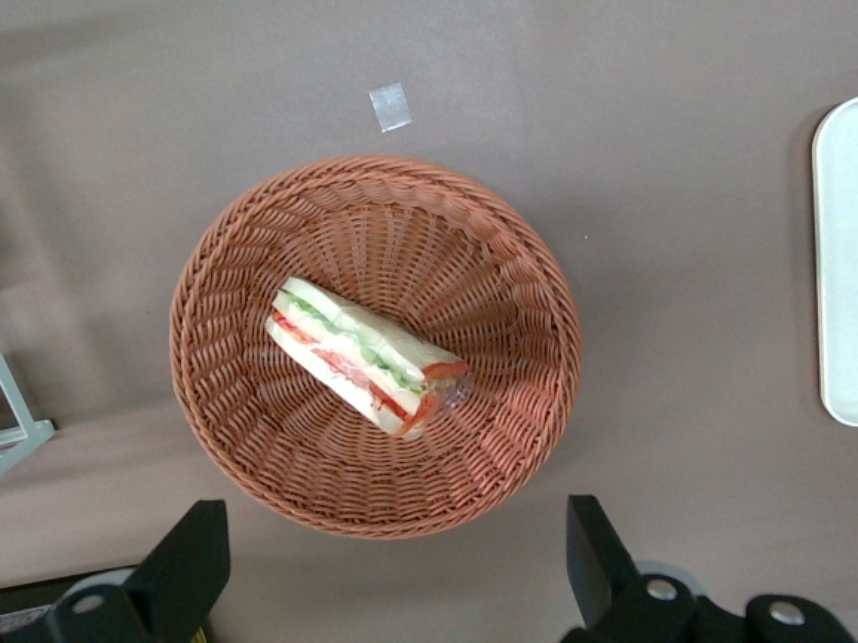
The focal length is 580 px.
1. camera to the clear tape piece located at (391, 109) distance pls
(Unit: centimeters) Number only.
42.2
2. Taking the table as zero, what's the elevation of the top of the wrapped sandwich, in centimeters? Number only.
12.8
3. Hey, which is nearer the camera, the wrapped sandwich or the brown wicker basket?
wrapped sandwich
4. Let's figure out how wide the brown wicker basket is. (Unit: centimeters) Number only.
29.2
